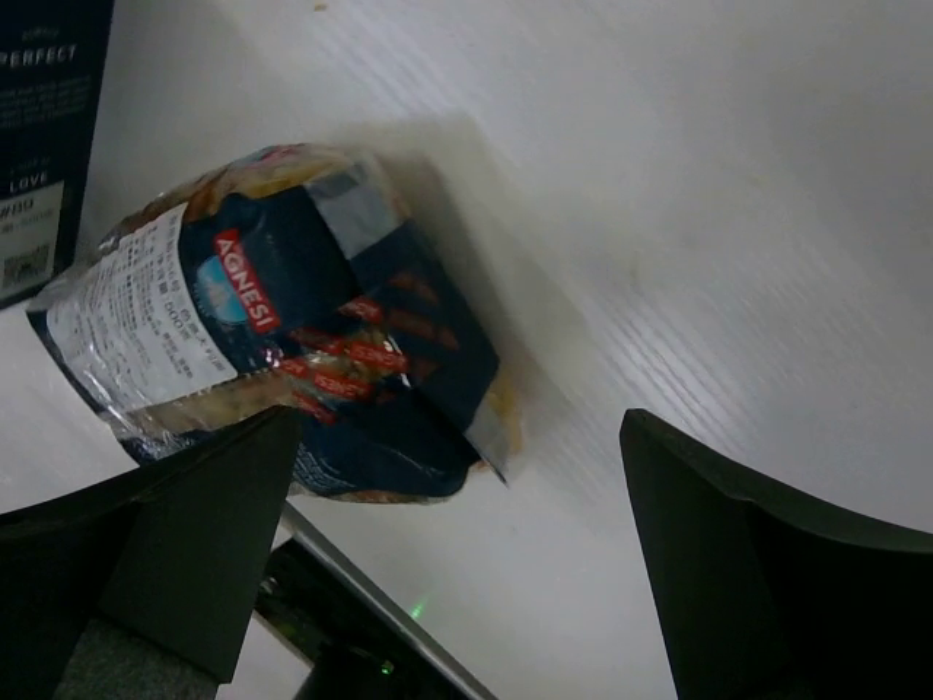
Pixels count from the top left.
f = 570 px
Measured from the fingertips, the dark blue box @ (44, 131) is 20.6 centimetres away.
